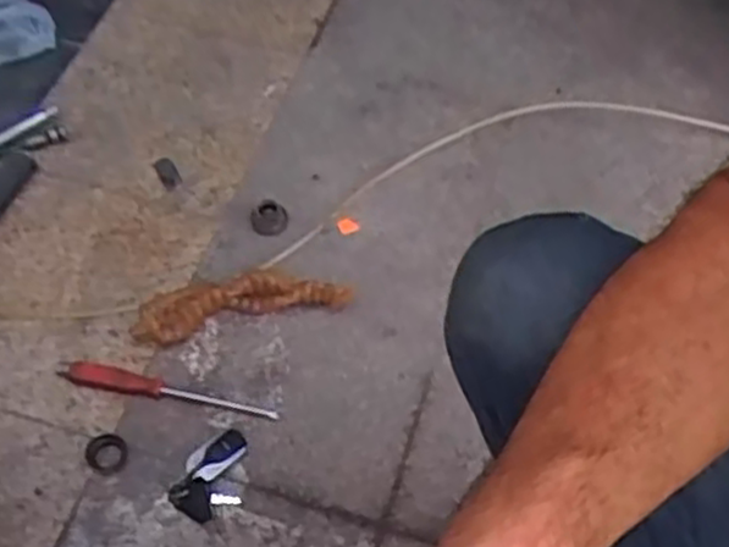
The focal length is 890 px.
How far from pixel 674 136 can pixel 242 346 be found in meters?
0.640

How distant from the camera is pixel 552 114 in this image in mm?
1209

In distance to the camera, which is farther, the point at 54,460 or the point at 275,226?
the point at 275,226

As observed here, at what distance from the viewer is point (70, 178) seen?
1067 mm

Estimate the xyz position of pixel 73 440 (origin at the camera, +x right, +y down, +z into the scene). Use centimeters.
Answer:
(-29.6, 17.0, 92.4)

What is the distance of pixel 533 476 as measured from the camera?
36.5cm

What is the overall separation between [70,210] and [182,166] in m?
0.145

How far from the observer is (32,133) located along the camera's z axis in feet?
3.383

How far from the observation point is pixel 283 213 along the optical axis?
1065 millimetres

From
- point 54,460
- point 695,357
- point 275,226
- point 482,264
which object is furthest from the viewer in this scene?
point 275,226

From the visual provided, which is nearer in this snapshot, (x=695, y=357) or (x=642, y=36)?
(x=695, y=357)

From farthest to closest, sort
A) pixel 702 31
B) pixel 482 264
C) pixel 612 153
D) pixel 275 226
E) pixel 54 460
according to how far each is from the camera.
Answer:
pixel 702 31
pixel 612 153
pixel 275 226
pixel 54 460
pixel 482 264

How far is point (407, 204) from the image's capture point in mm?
1103

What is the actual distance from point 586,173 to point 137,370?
61.2 centimetres

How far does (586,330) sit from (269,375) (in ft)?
1.955

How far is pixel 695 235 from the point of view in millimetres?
418

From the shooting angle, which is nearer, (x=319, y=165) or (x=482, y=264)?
(x=482, y=264)

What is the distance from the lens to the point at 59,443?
920 mm

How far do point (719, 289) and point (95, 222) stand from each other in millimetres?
811

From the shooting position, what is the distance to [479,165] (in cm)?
113.7

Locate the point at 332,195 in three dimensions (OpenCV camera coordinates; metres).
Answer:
(-0.040, -0.097, 1.118)

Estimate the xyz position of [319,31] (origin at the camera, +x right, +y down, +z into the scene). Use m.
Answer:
(-0.066, -0.358, 1.317)

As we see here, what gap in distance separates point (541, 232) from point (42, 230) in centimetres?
69.3
